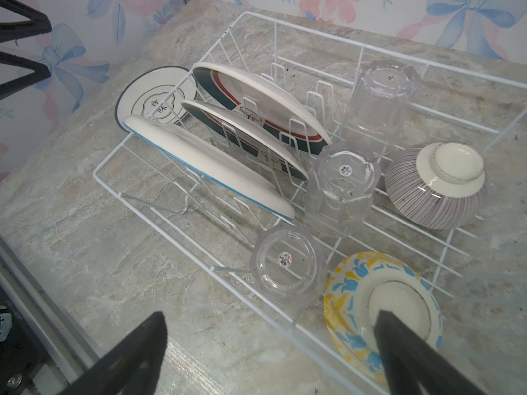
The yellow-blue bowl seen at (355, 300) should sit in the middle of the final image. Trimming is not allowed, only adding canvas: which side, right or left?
right
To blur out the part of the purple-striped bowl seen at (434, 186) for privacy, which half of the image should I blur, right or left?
right
